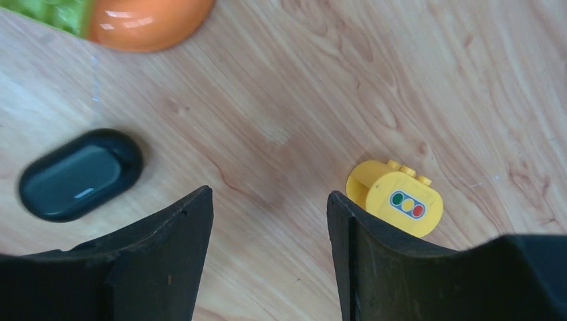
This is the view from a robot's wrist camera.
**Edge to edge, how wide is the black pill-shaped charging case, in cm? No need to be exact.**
4

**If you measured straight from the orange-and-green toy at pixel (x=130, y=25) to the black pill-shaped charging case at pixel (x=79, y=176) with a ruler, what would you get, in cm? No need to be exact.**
8

